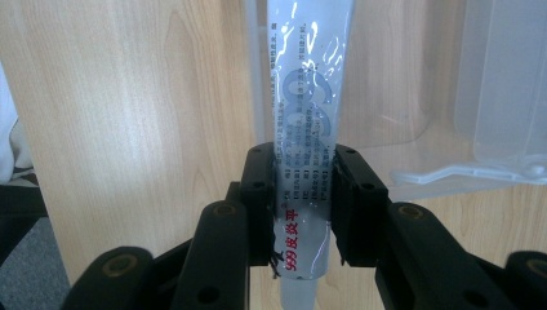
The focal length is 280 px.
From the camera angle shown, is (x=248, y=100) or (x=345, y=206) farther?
(x=248, y=100)

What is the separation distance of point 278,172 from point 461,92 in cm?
26.7

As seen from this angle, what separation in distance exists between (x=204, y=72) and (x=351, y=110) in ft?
0.439

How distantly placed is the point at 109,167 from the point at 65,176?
1.39 inches

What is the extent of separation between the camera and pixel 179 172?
245mm

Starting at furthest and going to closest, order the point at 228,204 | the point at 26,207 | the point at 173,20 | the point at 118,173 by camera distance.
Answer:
the point at 26,207
the point at 118,173
the point at 173,20
the point at 228,204

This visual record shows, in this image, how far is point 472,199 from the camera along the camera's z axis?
312 millimetres

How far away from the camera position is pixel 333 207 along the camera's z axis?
9.1cm

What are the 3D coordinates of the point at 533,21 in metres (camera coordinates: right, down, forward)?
(0.248, -0.127, 0.267)

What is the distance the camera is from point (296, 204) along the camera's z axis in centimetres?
9.2

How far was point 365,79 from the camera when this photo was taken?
25.3 centimetres

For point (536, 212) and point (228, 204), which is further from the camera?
point (536, 212)

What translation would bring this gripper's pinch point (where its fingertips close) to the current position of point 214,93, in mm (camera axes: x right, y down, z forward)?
(-57, -57, 120)

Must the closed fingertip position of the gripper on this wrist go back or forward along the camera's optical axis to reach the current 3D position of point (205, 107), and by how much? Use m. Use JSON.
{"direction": "forward", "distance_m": 0.122}

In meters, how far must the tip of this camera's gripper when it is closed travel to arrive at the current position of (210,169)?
0.151

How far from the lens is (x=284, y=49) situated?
0.079 meters

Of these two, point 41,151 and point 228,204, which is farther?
point 41,151

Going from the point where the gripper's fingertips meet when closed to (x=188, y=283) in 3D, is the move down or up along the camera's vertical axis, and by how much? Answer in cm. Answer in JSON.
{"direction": "down", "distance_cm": 1.7}

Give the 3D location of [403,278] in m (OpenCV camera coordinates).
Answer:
(0.030, 0.029, 0.064)

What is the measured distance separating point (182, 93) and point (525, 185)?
38.6 centimetres

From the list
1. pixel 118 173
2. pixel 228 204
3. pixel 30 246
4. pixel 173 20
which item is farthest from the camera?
pixel 30 246

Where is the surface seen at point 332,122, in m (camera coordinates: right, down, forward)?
(0.018, -0.010, 0.085)

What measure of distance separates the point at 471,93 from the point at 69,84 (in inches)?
14.11

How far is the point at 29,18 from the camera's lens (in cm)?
19.8

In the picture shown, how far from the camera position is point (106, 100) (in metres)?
0.220

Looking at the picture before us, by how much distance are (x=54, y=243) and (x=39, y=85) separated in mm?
864

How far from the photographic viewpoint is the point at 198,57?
22.4cm
